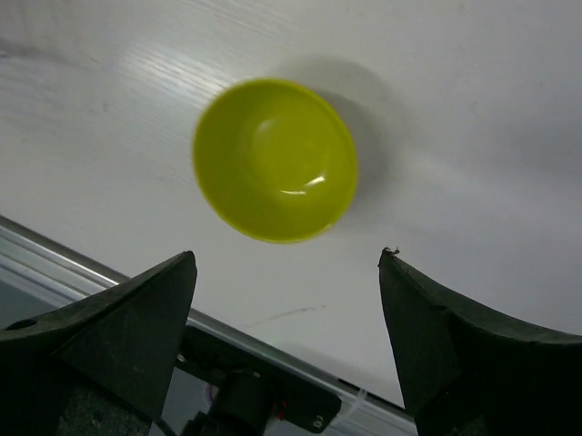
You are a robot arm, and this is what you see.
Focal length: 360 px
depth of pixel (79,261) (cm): 39.8
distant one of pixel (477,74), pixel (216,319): pixel (216,319)
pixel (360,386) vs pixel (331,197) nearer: pixel (331,197)
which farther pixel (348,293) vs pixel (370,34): pixel (348,293)
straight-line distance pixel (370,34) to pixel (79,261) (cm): 37.7
